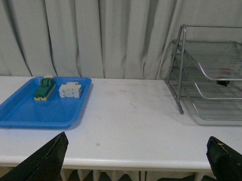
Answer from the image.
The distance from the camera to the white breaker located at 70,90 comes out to 25.1 inches.
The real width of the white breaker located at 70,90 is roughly 3.2 inches.
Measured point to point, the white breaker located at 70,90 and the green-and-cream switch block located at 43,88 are 4.3 inches apart.
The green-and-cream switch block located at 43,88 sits 25.9 inches from the camera.
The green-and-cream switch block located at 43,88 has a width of 2.2 inches.
